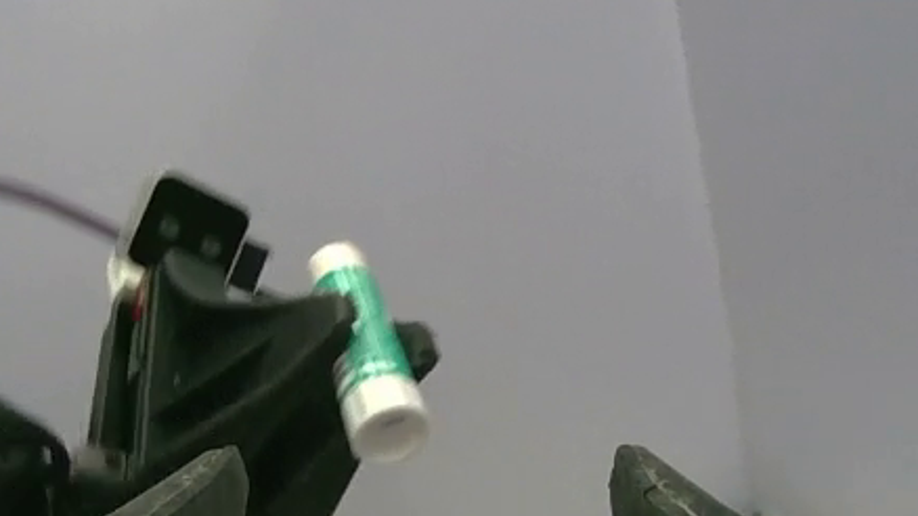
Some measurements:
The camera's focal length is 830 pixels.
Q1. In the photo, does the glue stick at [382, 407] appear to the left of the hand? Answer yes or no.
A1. yes

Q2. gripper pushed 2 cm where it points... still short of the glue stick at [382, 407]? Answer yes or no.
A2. yes

